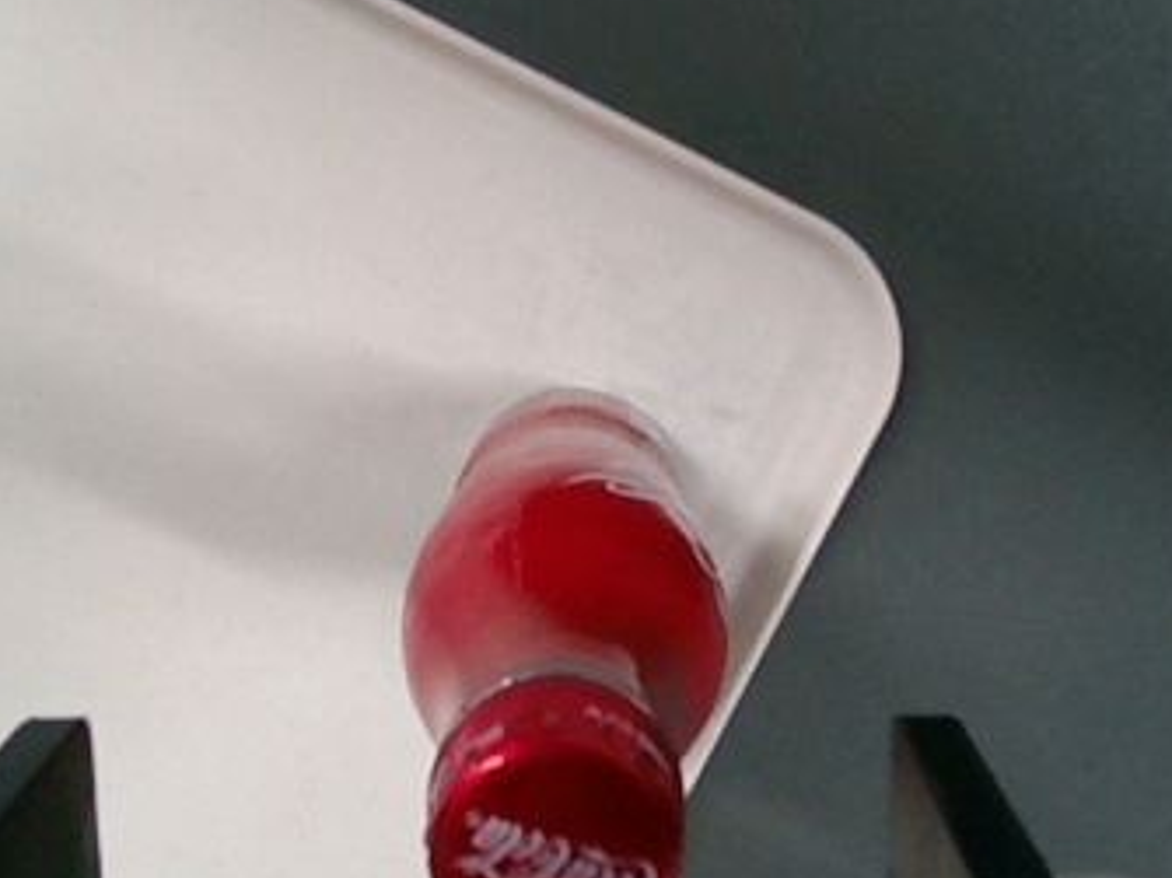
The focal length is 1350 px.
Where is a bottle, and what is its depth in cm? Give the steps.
Location: (565, 596)
Edges: (413, 698), (726, 664)
Apparent span = sqrt((726 - 413)^2 + (698 - 664)^2) = 315 px
Real span ≈ 5.0 cm
Distance = focal length * real span / apparent span = 1350 * 5.0 / 315 = 21.4 cm
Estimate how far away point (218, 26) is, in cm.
31.9
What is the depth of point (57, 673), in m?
0.32
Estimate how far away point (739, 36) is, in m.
0.32
